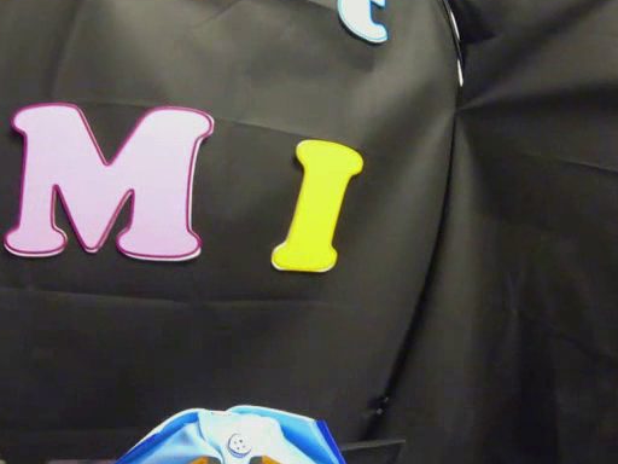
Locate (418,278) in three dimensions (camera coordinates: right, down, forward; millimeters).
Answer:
(280, 126, 957)

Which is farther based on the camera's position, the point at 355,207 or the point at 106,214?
the point at 355,207

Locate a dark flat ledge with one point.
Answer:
(369,458)

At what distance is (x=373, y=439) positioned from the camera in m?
0.980

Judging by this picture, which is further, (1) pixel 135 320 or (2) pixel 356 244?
(2) pixel 356 244

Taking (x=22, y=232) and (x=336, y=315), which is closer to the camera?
(x=22, y=232)

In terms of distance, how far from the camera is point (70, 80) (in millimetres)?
557

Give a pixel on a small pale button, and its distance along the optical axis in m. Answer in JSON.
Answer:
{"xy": [237, 442], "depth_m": 0.121}

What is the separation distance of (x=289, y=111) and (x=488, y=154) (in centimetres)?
48.9

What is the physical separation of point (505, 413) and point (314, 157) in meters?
0.766

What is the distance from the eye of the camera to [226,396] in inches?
30.14

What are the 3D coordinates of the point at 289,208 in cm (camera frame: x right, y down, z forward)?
(-3.9, -5.4, 77.8)

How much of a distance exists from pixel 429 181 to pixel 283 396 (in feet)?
2.279

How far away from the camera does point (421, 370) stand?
0.917 m

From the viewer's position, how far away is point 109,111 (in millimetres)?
601

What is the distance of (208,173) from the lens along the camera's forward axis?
698mm

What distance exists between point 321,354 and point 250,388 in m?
0.188

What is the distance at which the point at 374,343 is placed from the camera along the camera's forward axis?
92.5 cm

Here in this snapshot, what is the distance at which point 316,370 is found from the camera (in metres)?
0.862
